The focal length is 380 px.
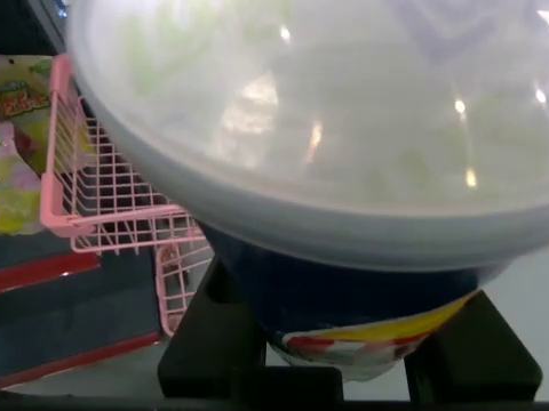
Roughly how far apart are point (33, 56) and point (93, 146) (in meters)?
0.17

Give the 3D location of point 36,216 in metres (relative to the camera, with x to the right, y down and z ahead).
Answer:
(-0.388, 0.018, 0.633)

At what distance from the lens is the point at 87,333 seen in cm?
95.9

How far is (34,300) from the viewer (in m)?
0.99

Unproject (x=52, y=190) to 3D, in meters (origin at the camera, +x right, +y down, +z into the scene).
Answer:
(-0.259, -0.018, 0.453)

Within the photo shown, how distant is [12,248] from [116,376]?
18.71 inches

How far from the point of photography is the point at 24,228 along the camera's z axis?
2.111 feet

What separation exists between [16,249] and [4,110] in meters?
0.23

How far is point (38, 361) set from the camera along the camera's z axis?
93.1cm

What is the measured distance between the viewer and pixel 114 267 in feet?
3.38

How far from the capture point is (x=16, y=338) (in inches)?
37.41

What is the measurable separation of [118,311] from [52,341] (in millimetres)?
164

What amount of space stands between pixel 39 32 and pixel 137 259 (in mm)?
595

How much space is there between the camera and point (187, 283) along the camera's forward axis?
108.7 cm

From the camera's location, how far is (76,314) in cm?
97.6

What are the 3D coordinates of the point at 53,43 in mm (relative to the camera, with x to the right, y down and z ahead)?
(-367, -270, 643)

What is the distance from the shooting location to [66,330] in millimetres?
960
